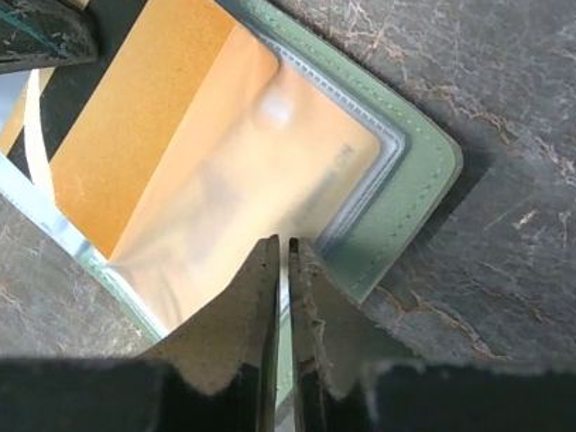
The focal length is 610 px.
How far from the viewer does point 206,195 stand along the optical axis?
0.165 m

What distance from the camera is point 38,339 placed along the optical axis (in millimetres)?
218

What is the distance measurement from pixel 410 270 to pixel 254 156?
0.048 metres

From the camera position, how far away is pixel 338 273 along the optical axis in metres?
0.153

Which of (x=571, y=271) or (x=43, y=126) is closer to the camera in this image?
(x=571, y=271)

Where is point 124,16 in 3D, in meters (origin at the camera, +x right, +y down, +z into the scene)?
(-0.043, -0.053, 0.158)

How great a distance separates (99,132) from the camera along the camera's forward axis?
171 millimetres

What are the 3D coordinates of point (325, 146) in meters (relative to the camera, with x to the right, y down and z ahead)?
(0.009, -0.017, 0.147)

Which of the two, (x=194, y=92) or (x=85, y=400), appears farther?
(x=194, y=92)

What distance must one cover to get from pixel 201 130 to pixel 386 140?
50mm

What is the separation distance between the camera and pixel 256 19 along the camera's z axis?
153mm

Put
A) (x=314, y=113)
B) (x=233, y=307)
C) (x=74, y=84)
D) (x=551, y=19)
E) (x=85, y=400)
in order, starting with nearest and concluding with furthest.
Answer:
1. (x=85, y=400)
2. (x=233, y=307)
3. (x=551, y=19)
4. (x=314, y=113)
5. (x=74, y=84)

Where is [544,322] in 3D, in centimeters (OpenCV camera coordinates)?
(5.8, 2.4, 13.9)

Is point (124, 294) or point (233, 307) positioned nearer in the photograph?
point (233, 307)

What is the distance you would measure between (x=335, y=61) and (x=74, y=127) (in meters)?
0.079

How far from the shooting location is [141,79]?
0.531 feet

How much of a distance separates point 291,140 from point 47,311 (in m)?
0.117

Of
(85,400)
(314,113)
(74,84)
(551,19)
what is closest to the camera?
(85,400)

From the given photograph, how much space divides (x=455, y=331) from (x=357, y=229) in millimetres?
34

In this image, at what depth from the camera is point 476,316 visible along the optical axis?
0.145m

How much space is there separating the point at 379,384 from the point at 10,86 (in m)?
0.186

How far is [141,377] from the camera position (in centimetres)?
3.4

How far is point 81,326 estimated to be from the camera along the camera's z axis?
0.207 metres
